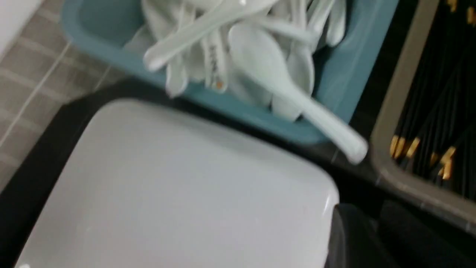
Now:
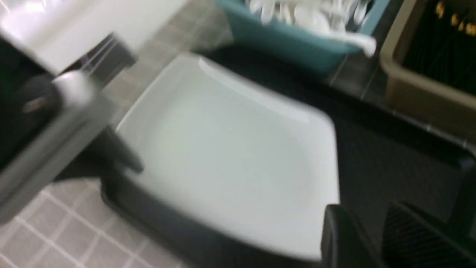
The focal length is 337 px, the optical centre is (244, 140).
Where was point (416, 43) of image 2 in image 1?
[425, 50]
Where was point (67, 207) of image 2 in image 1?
out of view
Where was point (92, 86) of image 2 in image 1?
out of view
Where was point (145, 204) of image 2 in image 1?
out of view
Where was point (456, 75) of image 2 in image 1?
out of view
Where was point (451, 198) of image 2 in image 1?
out of view
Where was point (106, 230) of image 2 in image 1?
out of view
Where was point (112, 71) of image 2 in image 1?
out of view
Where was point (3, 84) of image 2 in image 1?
out of view
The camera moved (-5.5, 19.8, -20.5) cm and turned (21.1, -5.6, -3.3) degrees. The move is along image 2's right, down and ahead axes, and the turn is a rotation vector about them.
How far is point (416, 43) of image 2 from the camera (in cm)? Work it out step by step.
Same point in image 1: (425, 50)
Lens distortion: small
With the camera's turn undone = (425, 50) rotated by (-21.1, 5.6, 3.3) degrees = (467, 187)
Disparity in y = 187 - 43 = 144 px
Pixels from centre = 187 - 140 = 47 px
Depth = (focal length · move down - pixels from centre · move ahead) / disparity = (337 · 19.8 - 47 · (-20.5)) / 144 = (6672.6 - (-963.5)) / 144 = 7636.1 / 144 = 53.0 cm
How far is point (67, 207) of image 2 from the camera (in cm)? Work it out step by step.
Same point in image 1: out of view, so can't triangulate
Depth by eye ≈ 41.3 cm
